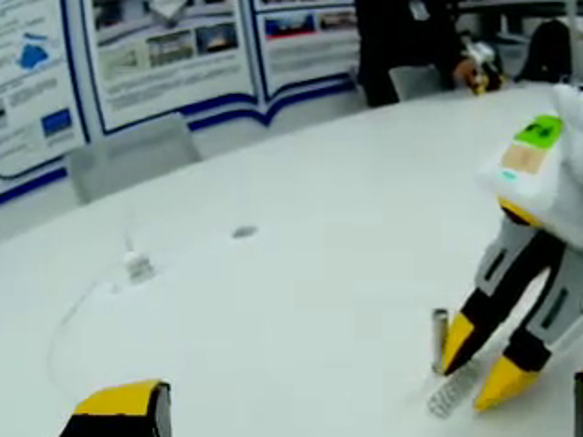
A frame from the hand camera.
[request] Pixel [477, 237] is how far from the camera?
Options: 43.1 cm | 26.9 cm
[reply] 43.1 cm
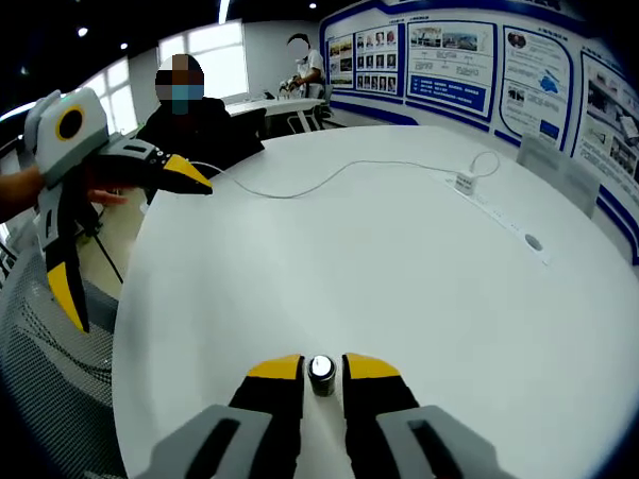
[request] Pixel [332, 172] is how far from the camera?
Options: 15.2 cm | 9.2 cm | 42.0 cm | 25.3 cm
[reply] 42.0 cm
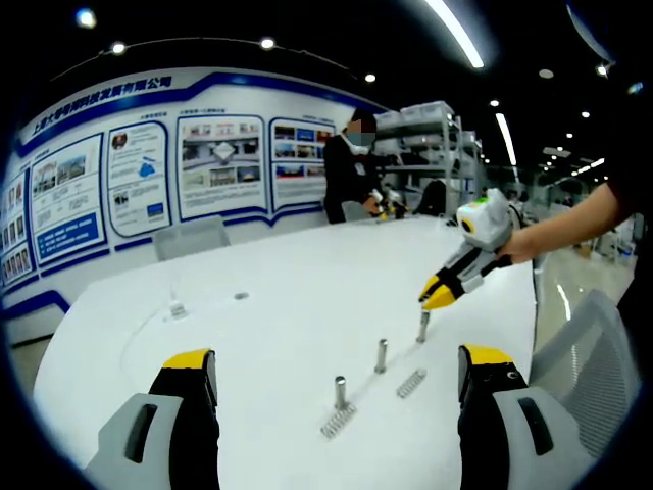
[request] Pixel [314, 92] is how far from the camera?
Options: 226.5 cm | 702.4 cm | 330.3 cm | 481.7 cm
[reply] 226.5 cm
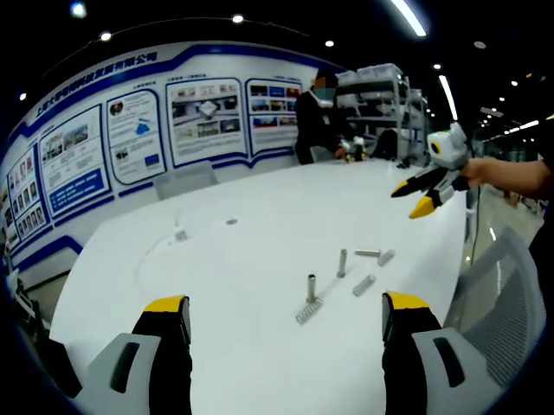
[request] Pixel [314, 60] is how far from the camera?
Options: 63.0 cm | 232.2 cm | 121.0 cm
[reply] 232.2 cm
